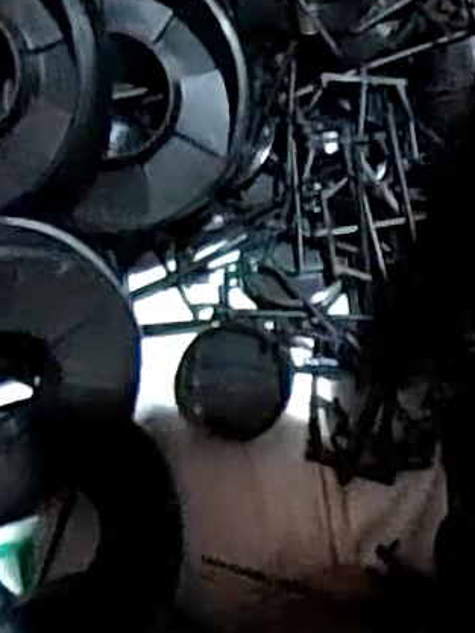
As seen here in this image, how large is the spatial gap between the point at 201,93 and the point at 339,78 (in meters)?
0.091

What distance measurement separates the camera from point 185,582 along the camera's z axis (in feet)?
1.811

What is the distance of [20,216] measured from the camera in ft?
1.659

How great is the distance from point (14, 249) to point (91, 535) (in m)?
0.174

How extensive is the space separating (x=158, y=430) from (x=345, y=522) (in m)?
0.126

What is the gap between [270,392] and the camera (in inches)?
21.93

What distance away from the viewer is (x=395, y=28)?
1.846ft

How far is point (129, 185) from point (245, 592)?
0.240 meters

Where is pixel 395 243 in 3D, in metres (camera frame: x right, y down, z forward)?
(0.098, -0.045, 0.571)

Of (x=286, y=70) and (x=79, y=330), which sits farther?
(x=286, y=70)

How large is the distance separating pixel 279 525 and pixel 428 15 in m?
0.319

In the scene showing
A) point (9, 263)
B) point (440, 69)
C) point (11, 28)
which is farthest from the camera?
point (440, 69)

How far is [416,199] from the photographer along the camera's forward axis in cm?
57.7

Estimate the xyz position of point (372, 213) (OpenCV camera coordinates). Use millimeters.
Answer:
(82, -63, 562)

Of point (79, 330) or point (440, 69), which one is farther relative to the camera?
point (440, 69)

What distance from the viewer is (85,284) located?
0.473m

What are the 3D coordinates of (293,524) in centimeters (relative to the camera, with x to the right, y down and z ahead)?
(3.4, 12.0, 56.1)

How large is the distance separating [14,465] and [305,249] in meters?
0.210

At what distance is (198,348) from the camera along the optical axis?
0.571 metres

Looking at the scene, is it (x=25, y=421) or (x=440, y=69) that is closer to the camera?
(x=25, y=421)

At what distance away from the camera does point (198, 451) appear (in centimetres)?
57.6

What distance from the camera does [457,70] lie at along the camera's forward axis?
0.558 metres

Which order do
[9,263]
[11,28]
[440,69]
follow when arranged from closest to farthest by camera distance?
[9,263] < [11,28] < [440,69]
